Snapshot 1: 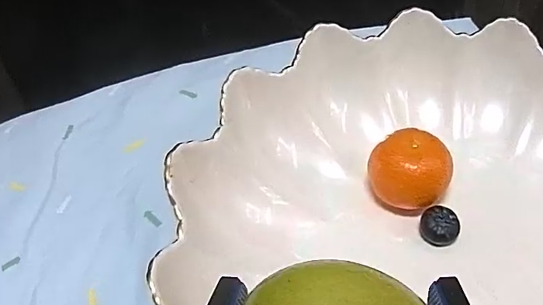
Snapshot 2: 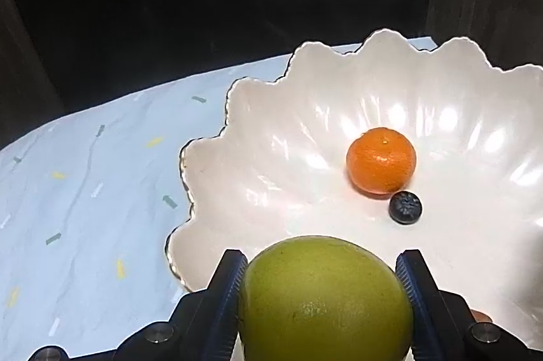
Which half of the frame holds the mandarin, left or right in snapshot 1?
Right
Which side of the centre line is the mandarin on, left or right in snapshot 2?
Right
